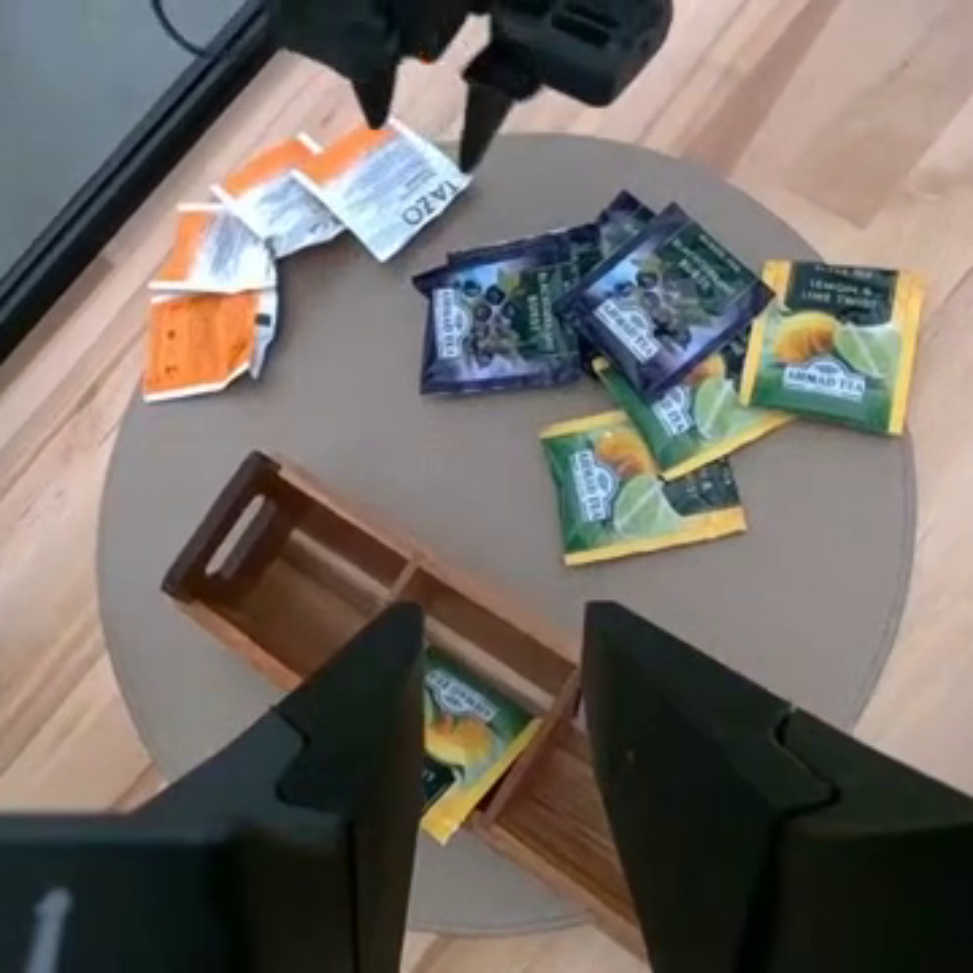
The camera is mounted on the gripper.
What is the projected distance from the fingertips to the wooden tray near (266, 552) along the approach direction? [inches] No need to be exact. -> 11 in.
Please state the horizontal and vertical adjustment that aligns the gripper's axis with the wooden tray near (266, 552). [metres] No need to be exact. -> Left: 0.09 m, then down: 0.11 m.
